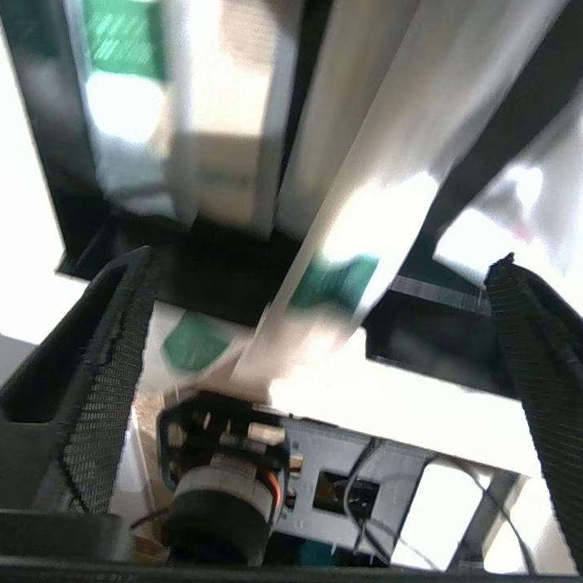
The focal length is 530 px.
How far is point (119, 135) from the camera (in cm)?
19.1
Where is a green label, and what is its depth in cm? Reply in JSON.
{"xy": [142, 55], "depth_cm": 16.3}
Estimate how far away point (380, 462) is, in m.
0.438
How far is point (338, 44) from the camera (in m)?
0.152
